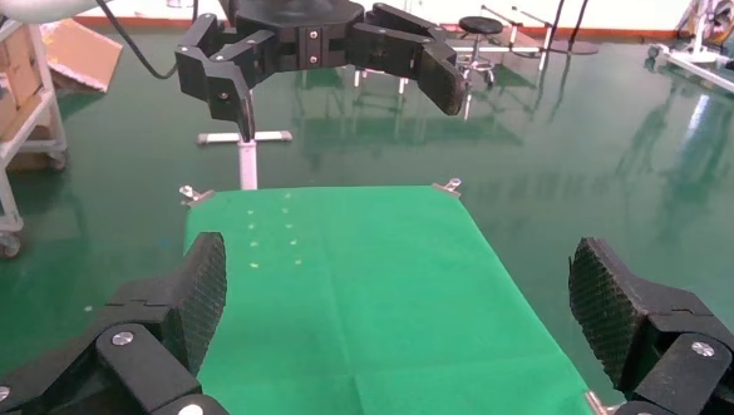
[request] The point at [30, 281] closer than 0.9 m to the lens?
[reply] No
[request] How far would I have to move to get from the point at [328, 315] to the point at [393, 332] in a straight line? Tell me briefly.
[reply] They're about 0.111 m apart.
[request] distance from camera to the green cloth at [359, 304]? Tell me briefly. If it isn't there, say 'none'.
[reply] Around 0.905 m.
